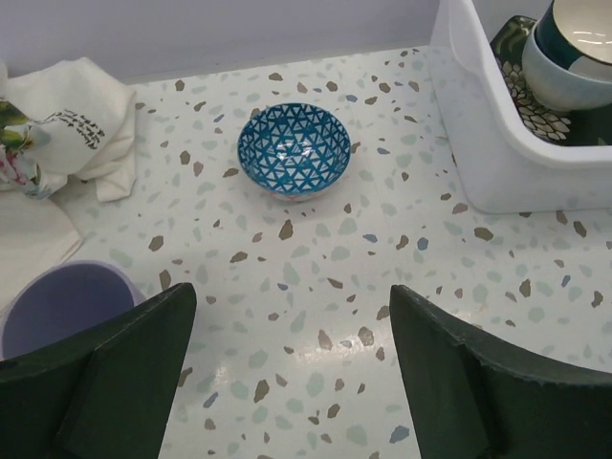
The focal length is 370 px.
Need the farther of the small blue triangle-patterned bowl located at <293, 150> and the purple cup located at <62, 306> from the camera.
small blue triangle-patterned bowl
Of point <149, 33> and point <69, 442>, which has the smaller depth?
point <69, 442>
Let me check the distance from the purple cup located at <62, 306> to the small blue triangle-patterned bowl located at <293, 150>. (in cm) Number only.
28
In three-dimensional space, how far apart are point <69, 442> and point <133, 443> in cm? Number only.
3
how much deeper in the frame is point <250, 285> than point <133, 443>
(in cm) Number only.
29
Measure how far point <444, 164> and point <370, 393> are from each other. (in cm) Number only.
27
